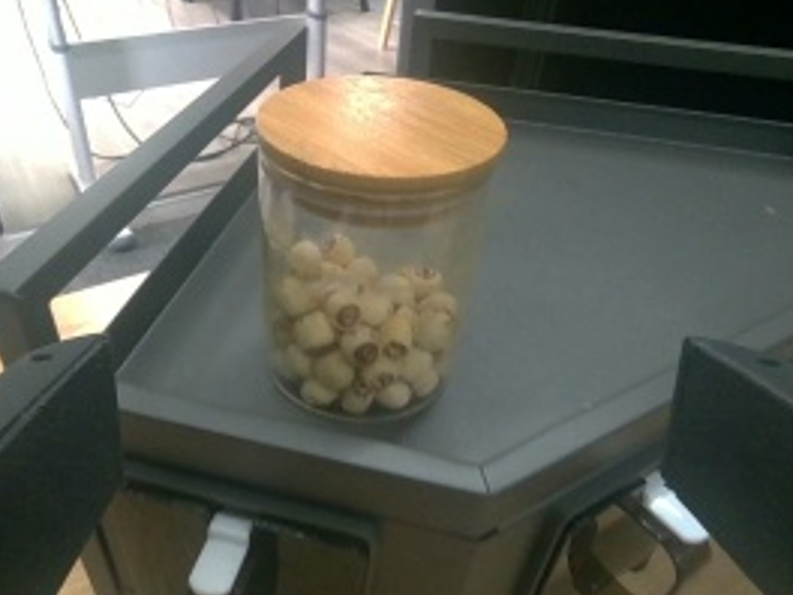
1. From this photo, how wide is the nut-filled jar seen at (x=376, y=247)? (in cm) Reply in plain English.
The true width of the nut-filled jar seen at (x=376, y=247) is 5.5 cm.
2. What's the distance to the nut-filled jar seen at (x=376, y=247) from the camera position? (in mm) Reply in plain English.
In camera coordinates, the nut-filled jar seen at (x=376, y=247) has a depth of 155 mm.
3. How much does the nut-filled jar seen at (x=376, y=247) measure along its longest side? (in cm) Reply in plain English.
End to end, the nut-filled jar seen at (x=376, y=247) spans about 9.3 cm.
